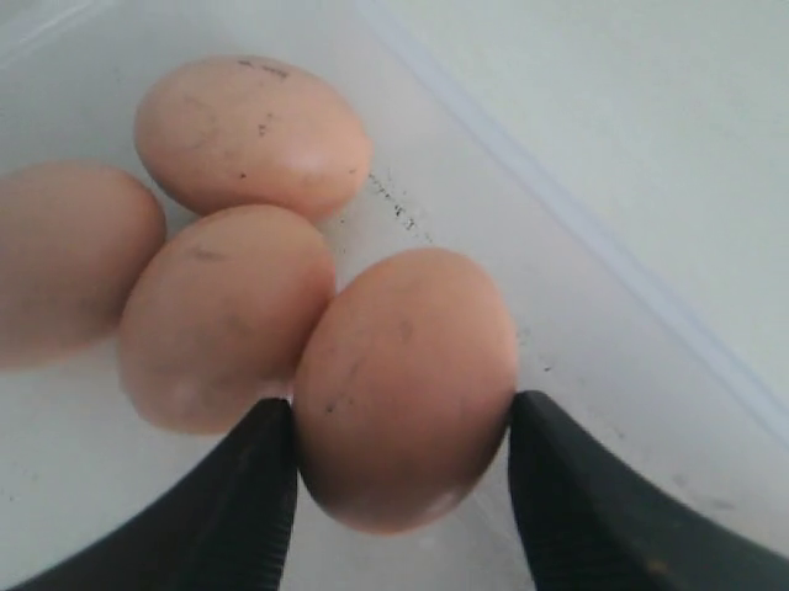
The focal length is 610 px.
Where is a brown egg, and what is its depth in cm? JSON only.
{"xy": [403, 387], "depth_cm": 10.1}
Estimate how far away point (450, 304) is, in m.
0.11
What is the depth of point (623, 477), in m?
0.09
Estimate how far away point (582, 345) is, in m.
0.18
